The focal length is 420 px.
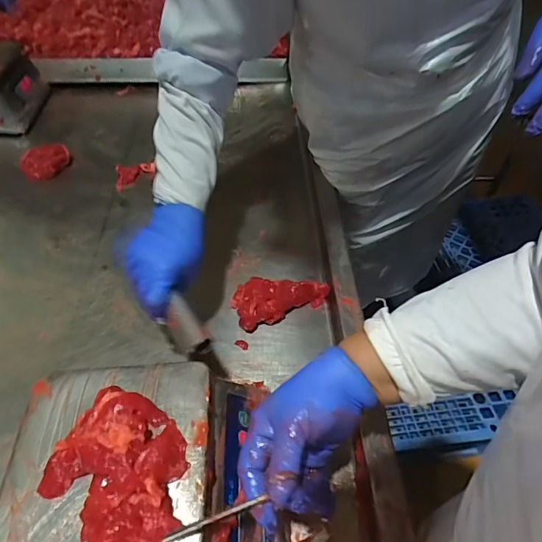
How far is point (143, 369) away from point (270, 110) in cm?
77.5

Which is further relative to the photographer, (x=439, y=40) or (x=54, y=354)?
(x=54, y=354)

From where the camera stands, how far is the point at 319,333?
60.8 cm

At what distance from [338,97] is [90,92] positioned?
784 mm

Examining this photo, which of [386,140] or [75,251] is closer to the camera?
[386,140]

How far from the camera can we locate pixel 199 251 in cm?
51.9

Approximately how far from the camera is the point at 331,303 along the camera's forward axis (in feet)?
2.143

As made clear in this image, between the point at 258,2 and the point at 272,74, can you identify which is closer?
the point at 258,2

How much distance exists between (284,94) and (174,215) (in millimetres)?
649

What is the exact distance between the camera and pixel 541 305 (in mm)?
333

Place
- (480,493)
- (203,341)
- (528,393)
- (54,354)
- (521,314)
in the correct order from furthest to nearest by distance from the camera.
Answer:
(54,354) → (203,341) → (521,314) → (480,493) → (528,393)

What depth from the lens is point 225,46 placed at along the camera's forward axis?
52.9 centimetres

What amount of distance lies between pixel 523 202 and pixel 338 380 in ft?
4.979

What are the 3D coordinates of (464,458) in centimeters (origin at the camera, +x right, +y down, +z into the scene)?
(55.9, 54.2, 120.6)

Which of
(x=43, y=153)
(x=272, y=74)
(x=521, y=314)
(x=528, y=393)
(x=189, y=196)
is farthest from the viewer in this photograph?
(x=272, y=74)

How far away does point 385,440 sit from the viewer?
475mm

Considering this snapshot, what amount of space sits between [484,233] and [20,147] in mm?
1444

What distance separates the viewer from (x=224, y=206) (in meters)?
0.750

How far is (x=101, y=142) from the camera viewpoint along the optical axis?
0.957 m

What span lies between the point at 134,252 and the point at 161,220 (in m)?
0.053

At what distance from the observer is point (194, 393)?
0.433 metres

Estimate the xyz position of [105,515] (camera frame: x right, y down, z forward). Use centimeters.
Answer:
(-13.6, 20.1, 34.3)

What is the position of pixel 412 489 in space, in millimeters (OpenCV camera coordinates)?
(390, 601, 1147)
